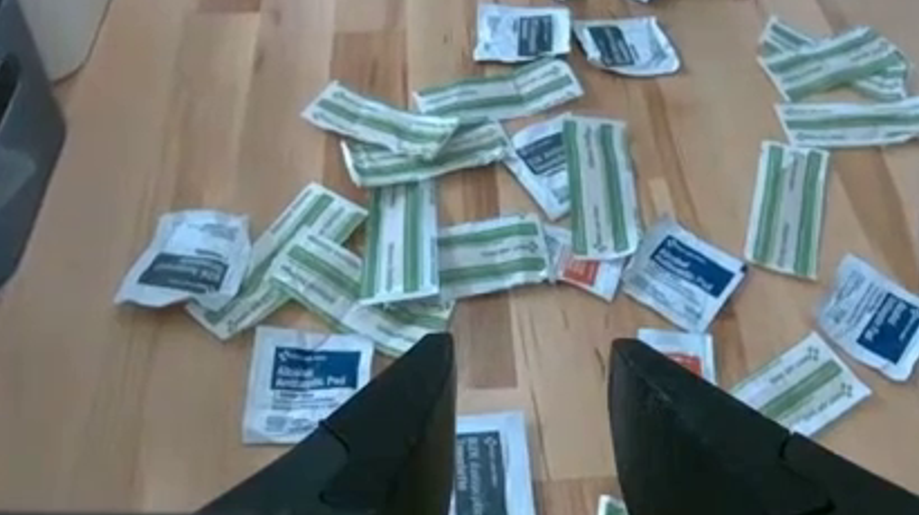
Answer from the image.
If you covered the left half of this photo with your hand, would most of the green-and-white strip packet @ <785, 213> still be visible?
Yes.
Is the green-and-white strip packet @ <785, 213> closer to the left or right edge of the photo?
Right.
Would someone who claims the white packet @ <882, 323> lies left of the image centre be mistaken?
Yes.
